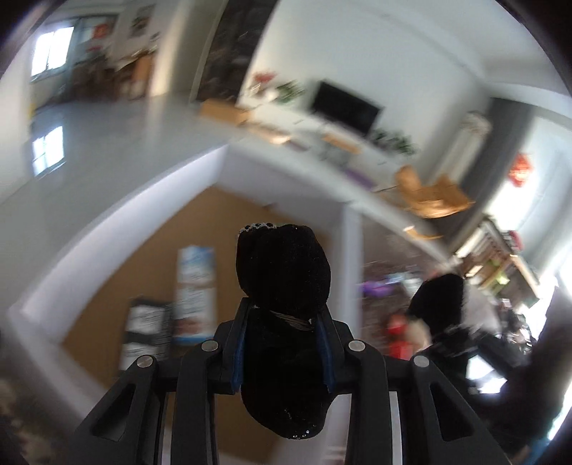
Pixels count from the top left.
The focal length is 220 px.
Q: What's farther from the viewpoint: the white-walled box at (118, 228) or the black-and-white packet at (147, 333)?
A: the white-walled box
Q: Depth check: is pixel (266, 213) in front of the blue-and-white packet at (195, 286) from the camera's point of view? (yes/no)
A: no
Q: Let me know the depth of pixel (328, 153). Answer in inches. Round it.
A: 101 in
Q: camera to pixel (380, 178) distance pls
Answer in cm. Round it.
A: 254 cm
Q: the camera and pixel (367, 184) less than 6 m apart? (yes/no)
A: yes
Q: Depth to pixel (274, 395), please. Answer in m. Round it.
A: 0.08 m
